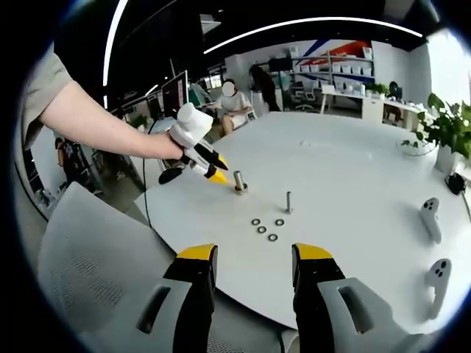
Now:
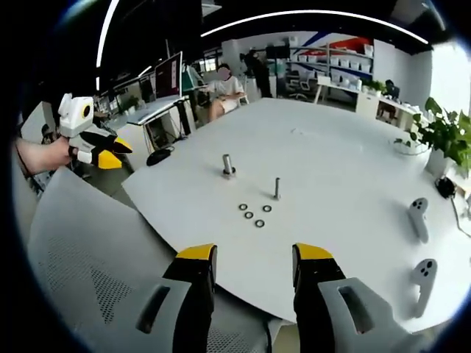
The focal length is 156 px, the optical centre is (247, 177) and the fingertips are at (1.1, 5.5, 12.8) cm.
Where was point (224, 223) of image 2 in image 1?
[238, 239]
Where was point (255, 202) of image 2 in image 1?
[268, 217]
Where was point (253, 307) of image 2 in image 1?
[264, 318]
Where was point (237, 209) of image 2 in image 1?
[250, 224]
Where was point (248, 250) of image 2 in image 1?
[261, 264]
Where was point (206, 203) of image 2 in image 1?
[219, 219]
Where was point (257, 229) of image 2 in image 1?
[271, 243]
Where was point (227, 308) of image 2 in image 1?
[238, 319]
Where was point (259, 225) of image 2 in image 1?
[272, 239]
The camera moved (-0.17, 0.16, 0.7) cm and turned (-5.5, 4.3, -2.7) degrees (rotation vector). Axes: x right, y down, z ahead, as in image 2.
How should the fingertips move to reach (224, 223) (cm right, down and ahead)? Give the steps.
Same point in image 1: (238, 239)
Lens distortion: small
Corrected for the turn = (238, 239) rotated by (5.5, -4.3, 2.7) degrees = (224, 222)
Shift in y = 222 − 223 = -1 px, too small to triangulate
Depth by eye ≈ 30.6 cm
Right of the camera ≈ -4.6 cm
Down from the camera ≈ 9.5 cm
From the fingertips = (right, down, depth) − fingertips = (-4.6, 9.5, 30.6) − (1.1, 5.5, 12.8) = (-5.7, 4.0, 17.8) cm
Would closing now pinch that exact spot? no
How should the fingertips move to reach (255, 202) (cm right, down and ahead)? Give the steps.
Same point in image 1: (268, 217)
Lens distortion: small
Corrected for the turn = (268, 217) rotated by (5.5, -4.3, 2.7) degrees = (254, 202)
Shift in x = 254 − 255 = -1 px, too small to triangulate
Depth by eye ≈ 34.2 cm
Right of the camera = (x − centre x) × depth / focal length = (255 − 247) × 34.2 / 156 = 1.8 cm
Down from the camera = (y − centre y) × depth / focal length = (202 − 177) × 34.2 / 156 = 5.5 cm
From the fingertips = (right, down, depth) − fingertips = (1.8, 5.5, 34.2) − (1.1, 5.5, 12.8) = (0.7, 0.0, 21.4) cm
Would closing now pinch that exact spot? no
